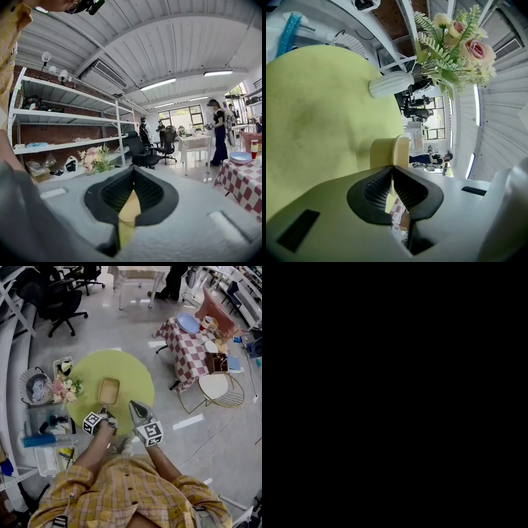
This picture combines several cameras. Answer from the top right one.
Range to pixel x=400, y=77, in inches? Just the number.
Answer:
7.1
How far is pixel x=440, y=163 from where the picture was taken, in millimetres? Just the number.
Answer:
1920
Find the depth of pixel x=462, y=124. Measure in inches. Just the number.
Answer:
141.2
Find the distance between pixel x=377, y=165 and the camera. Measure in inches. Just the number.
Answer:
4.8
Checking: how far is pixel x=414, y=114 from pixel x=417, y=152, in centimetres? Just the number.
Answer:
116.1
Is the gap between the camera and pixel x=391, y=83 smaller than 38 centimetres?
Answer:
yes
